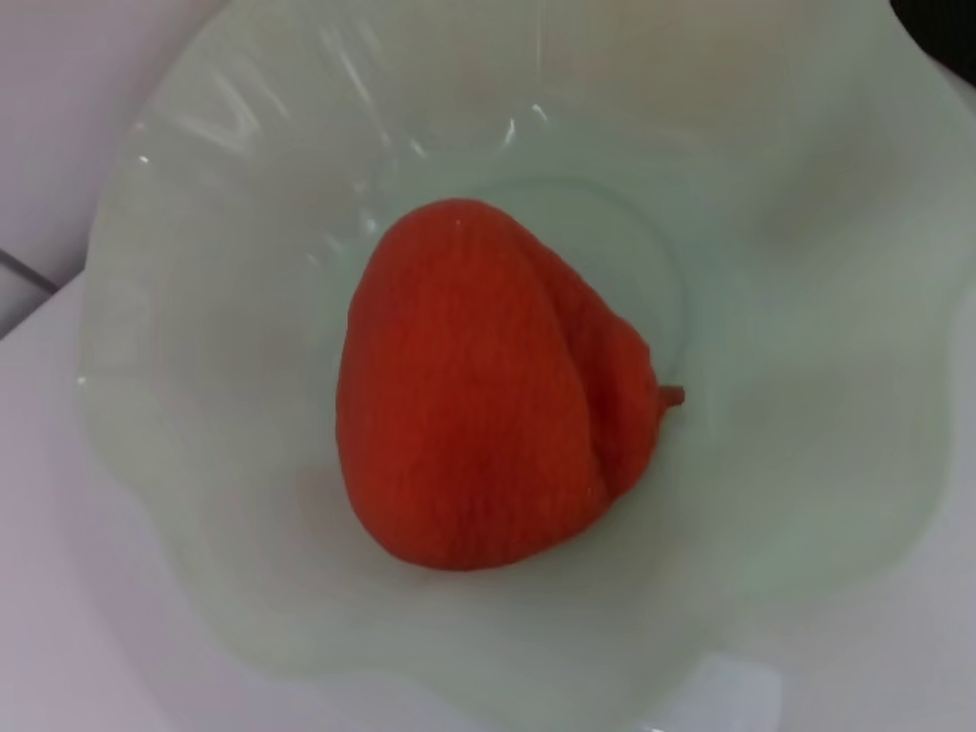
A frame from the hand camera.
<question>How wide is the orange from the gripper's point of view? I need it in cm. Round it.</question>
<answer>About 8 cm</answer>
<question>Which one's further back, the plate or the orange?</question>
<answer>The plate</answer>
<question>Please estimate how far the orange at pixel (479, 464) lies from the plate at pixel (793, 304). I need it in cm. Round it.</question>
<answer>About 10 cm</answer>
